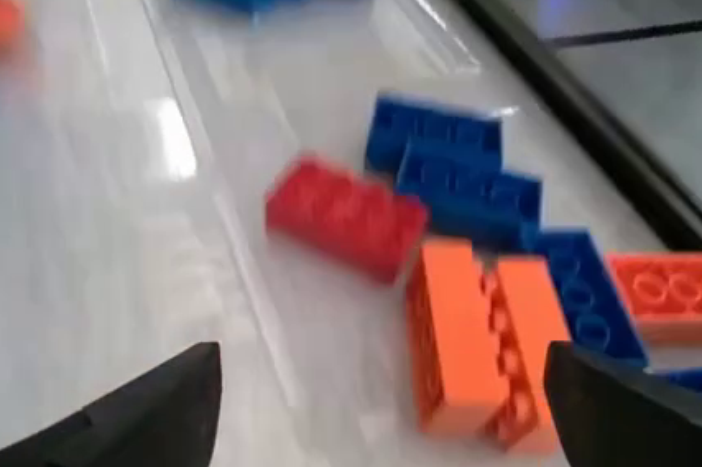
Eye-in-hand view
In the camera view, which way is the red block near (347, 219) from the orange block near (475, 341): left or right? left
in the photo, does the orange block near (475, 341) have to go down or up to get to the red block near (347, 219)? up
